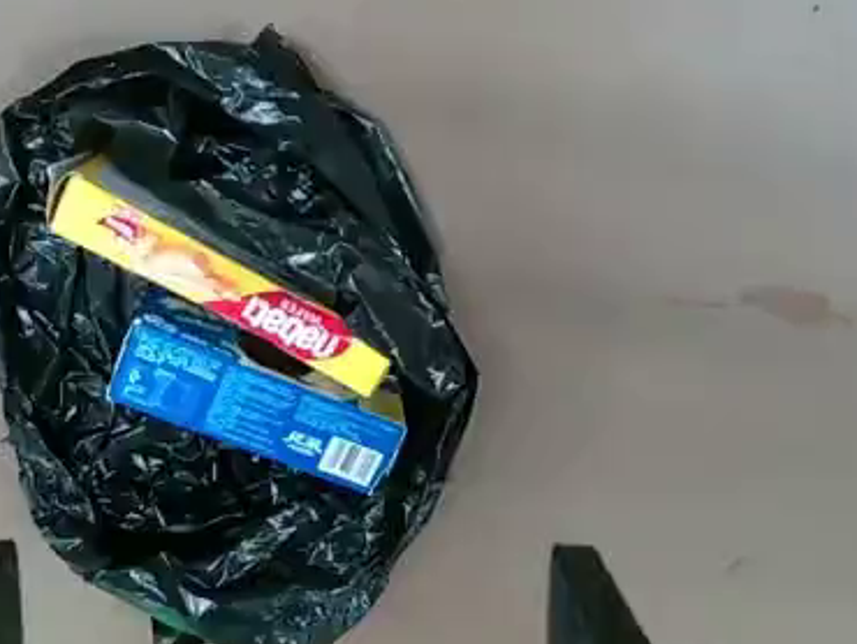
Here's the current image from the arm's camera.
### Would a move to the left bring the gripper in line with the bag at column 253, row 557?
yes

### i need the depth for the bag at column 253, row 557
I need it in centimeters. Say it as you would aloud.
fifty-eight centimetres

